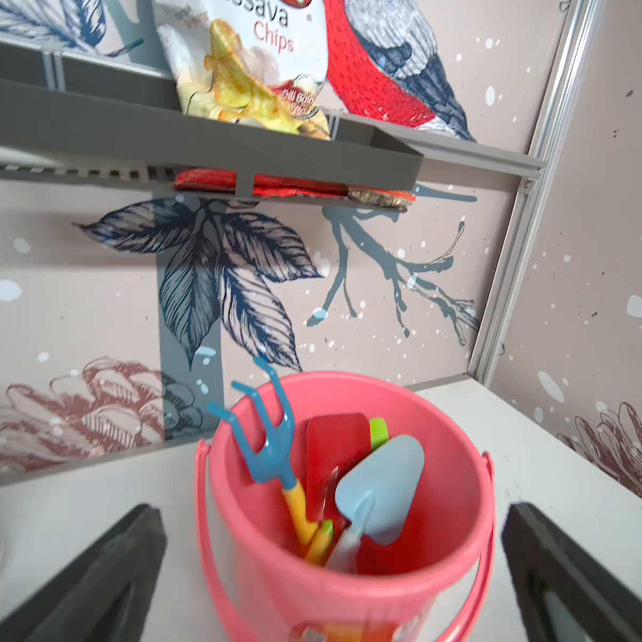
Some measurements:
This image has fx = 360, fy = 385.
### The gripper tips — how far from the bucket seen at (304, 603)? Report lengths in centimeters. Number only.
14.3

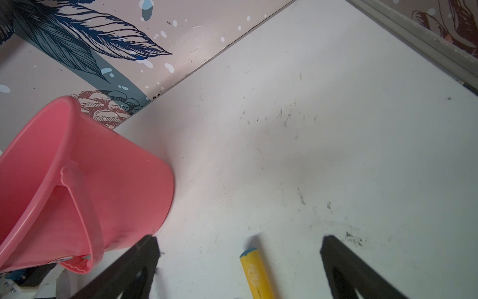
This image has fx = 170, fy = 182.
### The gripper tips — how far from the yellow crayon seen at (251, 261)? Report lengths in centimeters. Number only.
13.3

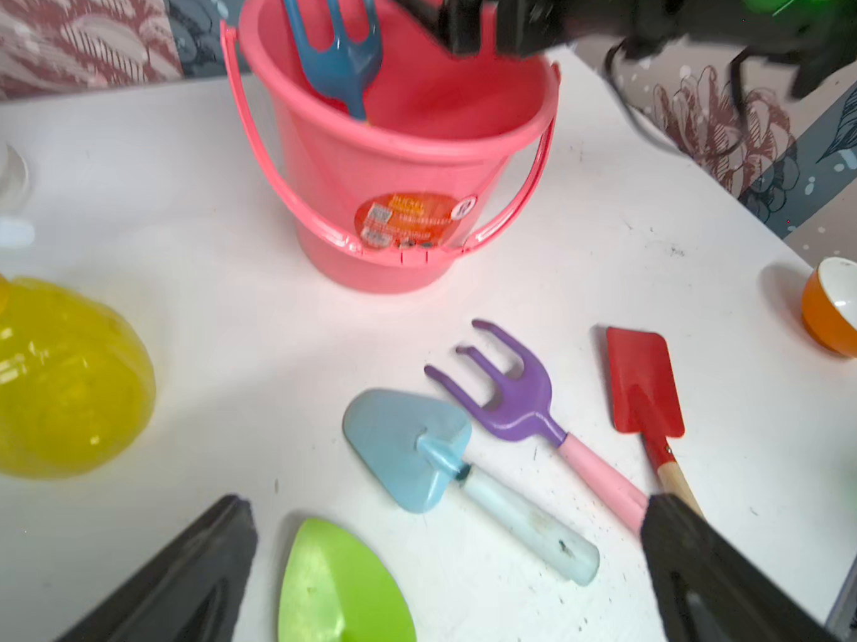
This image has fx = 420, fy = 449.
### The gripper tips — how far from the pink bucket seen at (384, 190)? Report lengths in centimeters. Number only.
19.6

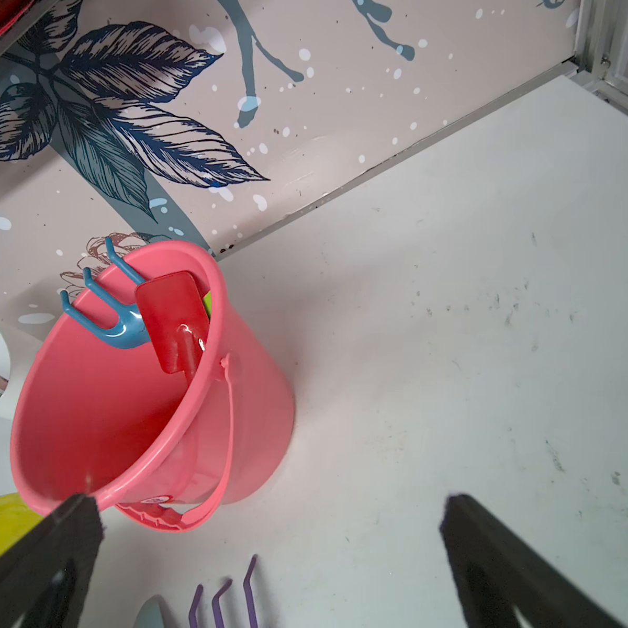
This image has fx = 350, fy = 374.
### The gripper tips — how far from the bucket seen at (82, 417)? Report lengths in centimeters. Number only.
31.0

